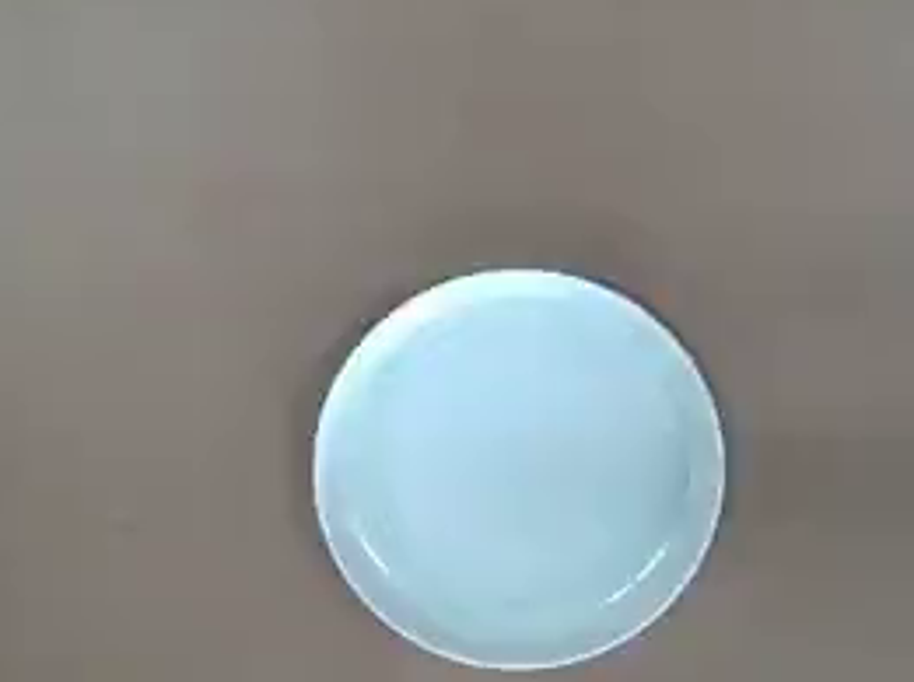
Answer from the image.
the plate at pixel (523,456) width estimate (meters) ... 0.18
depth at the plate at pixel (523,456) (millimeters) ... 622
